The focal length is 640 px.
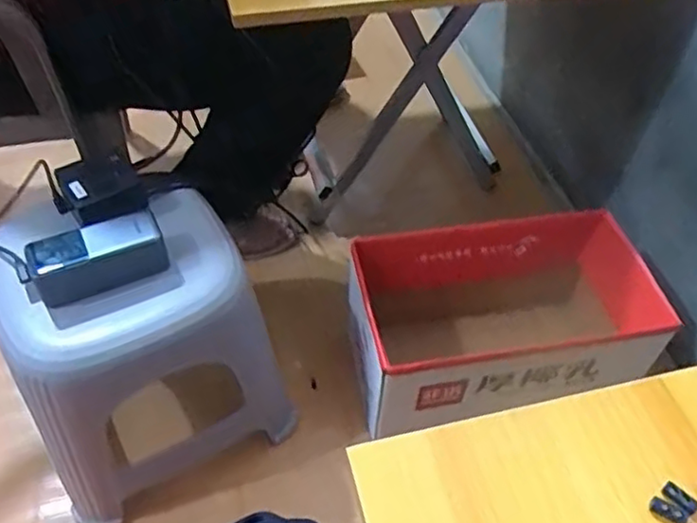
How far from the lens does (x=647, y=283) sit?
817mm

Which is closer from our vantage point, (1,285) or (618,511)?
(618,511)

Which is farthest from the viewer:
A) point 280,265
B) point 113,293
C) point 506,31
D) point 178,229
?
point 506,31

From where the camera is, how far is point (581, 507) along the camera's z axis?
1.102 feet

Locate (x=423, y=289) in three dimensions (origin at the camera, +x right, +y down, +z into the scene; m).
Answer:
(0.113, 0.042, 0.965)

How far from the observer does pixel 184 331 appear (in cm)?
64.9

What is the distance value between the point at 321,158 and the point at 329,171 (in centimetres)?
3.3

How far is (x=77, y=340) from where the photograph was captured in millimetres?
627

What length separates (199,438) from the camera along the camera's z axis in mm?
770

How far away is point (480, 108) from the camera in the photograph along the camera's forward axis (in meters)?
1.39

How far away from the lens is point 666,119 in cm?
89.2

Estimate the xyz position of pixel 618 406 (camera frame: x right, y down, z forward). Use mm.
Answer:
(157, 84, 372)

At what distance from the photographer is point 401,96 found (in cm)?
99.7

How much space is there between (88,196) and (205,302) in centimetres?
16.3

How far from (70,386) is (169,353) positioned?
94 millimetres

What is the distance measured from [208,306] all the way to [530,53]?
0.88m

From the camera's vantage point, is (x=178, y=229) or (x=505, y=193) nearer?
(x=178, y=229)

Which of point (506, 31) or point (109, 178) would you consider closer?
point (109, 178)

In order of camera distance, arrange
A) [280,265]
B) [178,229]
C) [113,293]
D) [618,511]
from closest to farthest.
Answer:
[618,511], [113,293], [178,229], [280,265]

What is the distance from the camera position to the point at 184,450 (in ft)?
2.52

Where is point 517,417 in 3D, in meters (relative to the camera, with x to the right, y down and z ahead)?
(0.097, 0.089, 0.368)

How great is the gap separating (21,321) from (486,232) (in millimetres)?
572

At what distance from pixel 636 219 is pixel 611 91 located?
0.22m
